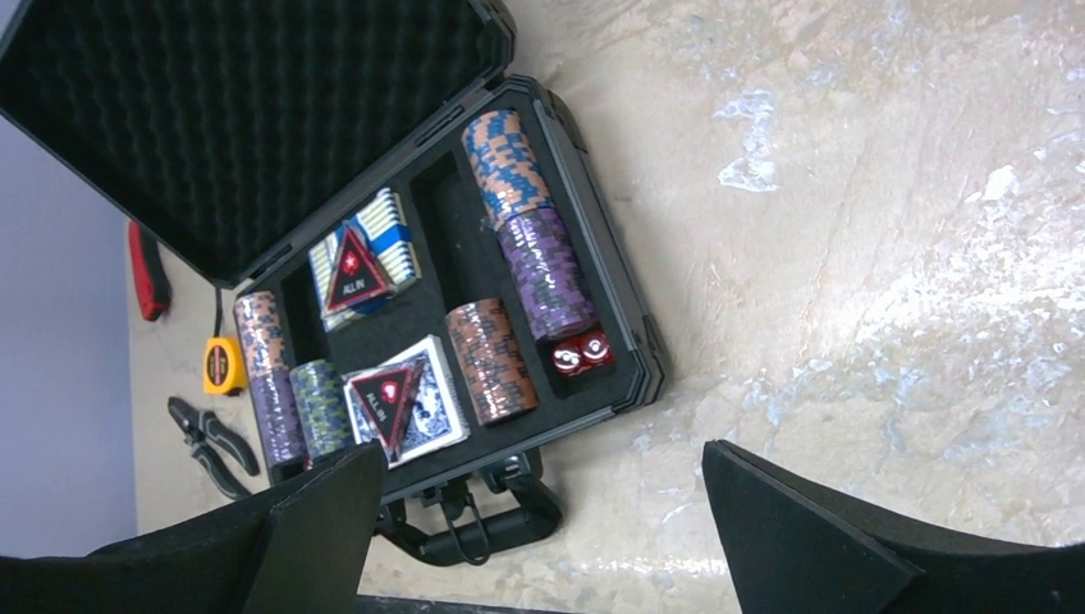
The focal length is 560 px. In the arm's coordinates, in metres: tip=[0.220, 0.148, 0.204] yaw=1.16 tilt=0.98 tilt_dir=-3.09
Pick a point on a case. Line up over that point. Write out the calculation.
Case: pixel (238, 114)
Spot straight below the gripper: (736, 407)
Gap right in the image ≈ -0.306 m
Gap up in the image ≈ 0.205 m
Image right, in the arm's axes = (cos(yaw), sin(yaw)) = (cos(1.16), sin(1.16)) = (0.399, 0.917)
Image up, in the arm's axes = (-sin(yaw), cos(yaw)) = (-0.917, 0.399)
Move = gap right × image right + gap up × image up = -0.306 × (0.399, 0.917) + 0.205 × (-0.917, 0.399) = (-0.310, -0.199) m
Target = tip + move = (0.220, 0.148) + (-0.310, -0.199) = (-0.090, -0.051) m
Length of the move = √((-0.310)² + (-0.199)²) = 0.368 m
Lined up before the move (within 0.02 m)? 0.368 ≥ 0.02, so no
